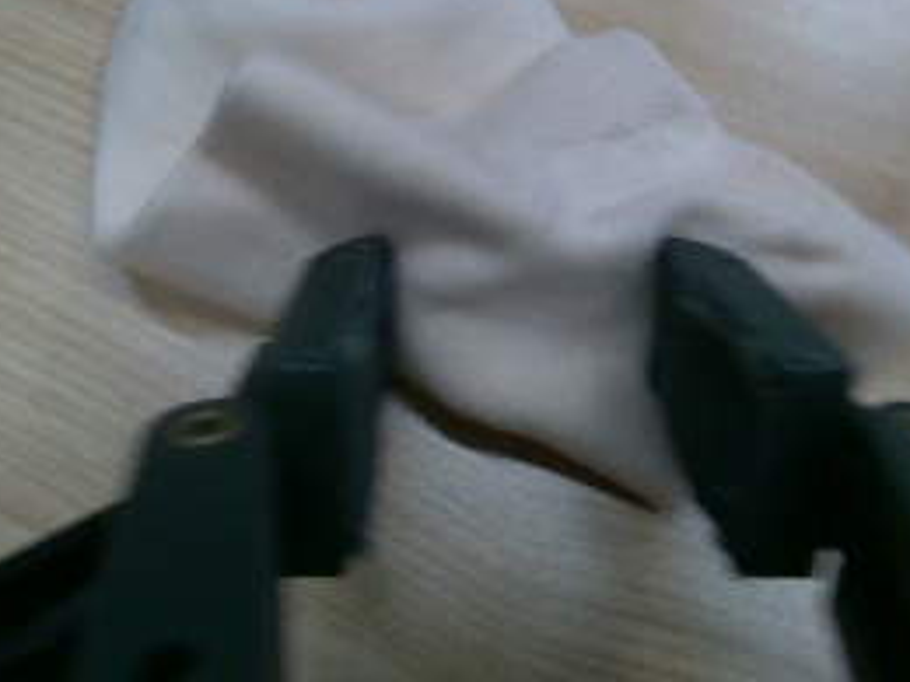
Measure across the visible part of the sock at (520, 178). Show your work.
Actual size ≈ 12.1 cm
Endpoints: (129, 4), (890, 343)
Apparent size = √((890 - 129)² + (343 - 4)²) = 833 px
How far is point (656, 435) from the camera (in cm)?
9.0
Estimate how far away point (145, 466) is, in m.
0.062
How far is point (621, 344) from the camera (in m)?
0.094
